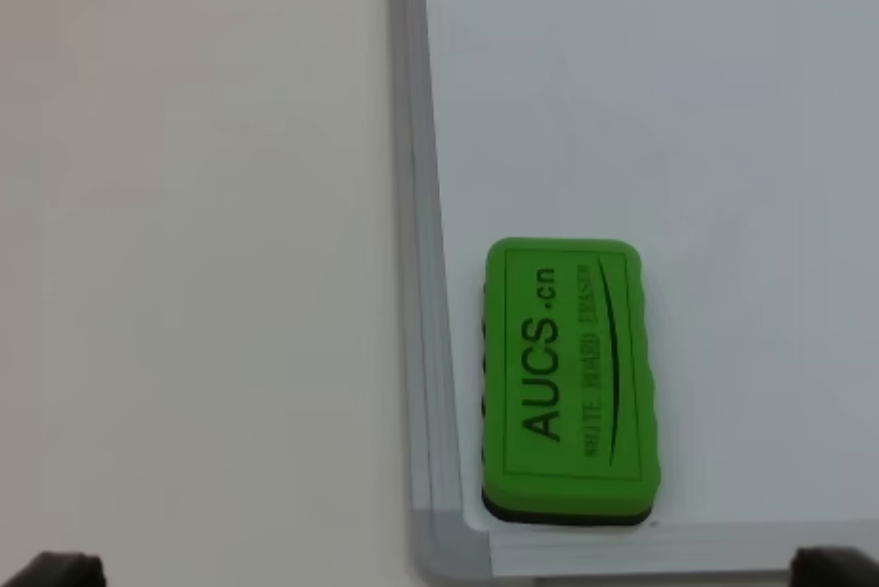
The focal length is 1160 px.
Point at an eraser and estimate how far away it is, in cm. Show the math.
Position in the image: (566, 381)
Edges: (484, 381), (652, 381)
Size in pixels = 652 - 484 = 168 px
Real size ≈ 5.8 cm
Depth = focal length × real size / size in pixels = 1160 × 5.8 / 168 = 40.0 cm
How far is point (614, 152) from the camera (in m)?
0.507
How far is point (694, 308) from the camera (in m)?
0.454
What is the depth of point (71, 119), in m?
0.518
